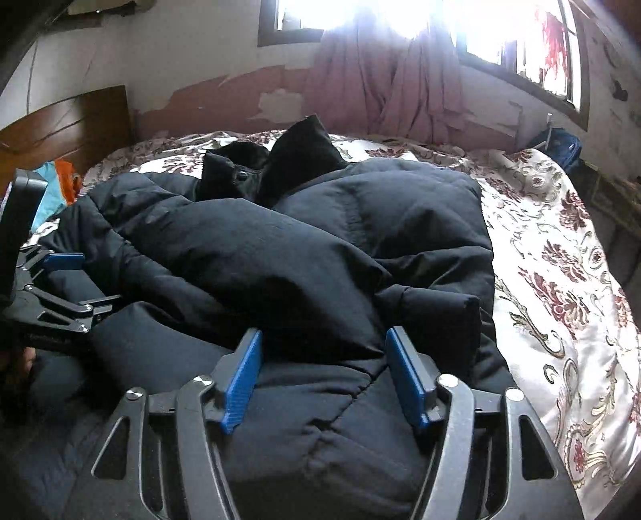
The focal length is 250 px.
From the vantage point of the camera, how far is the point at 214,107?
2.965 feet

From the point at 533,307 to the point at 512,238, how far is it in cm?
24.8

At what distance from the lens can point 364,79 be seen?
2.401 feet

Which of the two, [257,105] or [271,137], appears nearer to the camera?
[271,137]

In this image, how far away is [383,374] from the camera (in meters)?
0.098

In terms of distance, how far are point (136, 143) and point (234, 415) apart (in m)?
1.542

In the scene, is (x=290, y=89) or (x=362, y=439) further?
(x=290, y=89)

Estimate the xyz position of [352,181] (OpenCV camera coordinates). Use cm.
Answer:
(2.6, -7.7, 19.8)

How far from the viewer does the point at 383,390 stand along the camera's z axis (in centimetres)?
8.9

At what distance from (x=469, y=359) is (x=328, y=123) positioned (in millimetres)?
1038

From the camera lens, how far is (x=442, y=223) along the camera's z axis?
14.5cm

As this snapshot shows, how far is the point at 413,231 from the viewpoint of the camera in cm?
15.1

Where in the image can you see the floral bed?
(561,280)

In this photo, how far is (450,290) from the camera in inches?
4.81

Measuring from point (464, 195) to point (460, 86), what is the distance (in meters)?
0.969

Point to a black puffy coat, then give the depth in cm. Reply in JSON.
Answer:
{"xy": [320, 248], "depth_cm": 12.7}

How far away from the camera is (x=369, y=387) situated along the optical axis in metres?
0.091

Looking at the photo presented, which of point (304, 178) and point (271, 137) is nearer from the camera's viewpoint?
point (304, 178)

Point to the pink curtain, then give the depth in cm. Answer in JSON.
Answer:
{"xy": [384, 80], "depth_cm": 72.4}

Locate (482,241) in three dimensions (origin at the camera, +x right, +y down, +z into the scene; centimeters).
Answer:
(10.8, -2.0, 14.0)
